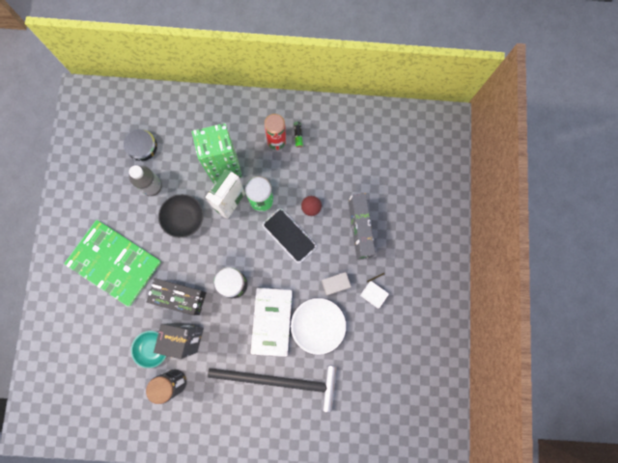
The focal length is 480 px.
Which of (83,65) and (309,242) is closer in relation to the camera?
(309,242)

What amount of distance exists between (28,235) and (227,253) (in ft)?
4.656

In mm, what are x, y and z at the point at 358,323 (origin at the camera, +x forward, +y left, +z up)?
(1271, -133, -246)

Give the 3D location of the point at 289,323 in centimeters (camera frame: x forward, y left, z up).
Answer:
(122.9, 5.1, -23.8)

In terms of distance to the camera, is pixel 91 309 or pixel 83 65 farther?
pixel 83 65

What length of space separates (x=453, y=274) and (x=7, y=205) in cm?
204.8

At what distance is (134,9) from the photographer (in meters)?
2.426

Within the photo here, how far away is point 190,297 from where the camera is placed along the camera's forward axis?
3.917ft

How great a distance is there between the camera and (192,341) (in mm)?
1149

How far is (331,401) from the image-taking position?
47.72 inches

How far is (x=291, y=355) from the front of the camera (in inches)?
49.27

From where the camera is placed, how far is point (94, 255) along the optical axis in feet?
4.155

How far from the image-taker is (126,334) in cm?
124.9

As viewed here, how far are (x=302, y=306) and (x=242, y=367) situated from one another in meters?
0.222

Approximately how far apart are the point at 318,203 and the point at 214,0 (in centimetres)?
169.5

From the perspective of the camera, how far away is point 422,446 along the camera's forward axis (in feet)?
4.009

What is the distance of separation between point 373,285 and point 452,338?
25.6 centimetres

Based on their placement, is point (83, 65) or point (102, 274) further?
point (83, 65)

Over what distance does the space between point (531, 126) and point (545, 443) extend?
4.840ft

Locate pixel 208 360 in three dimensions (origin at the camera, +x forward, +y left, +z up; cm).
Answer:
(124.3, 26.3, -33.6)

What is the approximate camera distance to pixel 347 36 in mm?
2434
